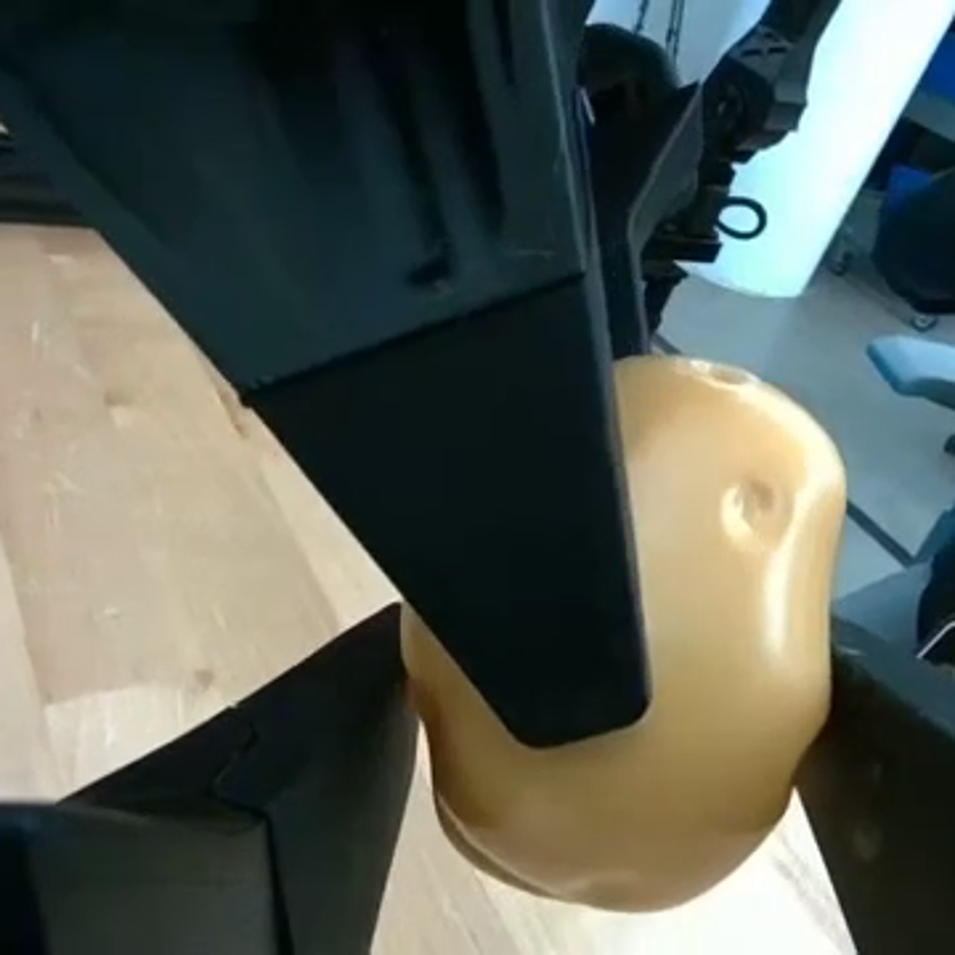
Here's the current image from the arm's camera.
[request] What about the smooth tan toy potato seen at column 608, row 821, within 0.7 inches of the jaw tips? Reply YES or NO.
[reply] NO
